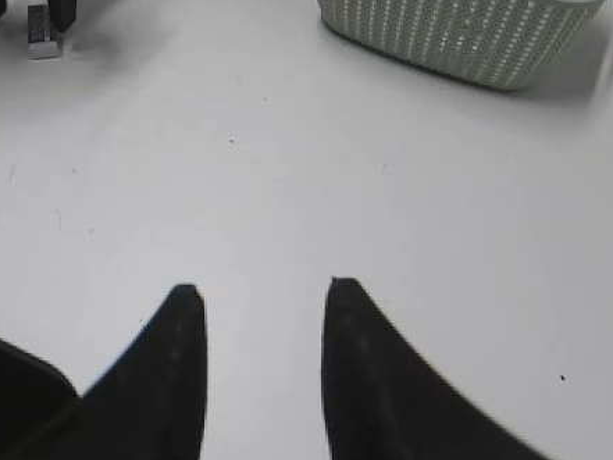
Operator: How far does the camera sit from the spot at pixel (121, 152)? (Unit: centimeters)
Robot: 42.6 cm
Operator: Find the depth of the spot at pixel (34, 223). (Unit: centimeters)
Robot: 39.1 cm
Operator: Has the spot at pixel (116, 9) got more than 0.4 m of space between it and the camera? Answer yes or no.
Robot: yes
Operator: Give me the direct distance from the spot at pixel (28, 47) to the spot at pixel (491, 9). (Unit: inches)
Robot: 12.4 in
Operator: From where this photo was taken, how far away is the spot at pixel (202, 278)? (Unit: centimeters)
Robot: 37.8 cm
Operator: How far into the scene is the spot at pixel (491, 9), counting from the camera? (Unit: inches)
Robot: 16.8 in
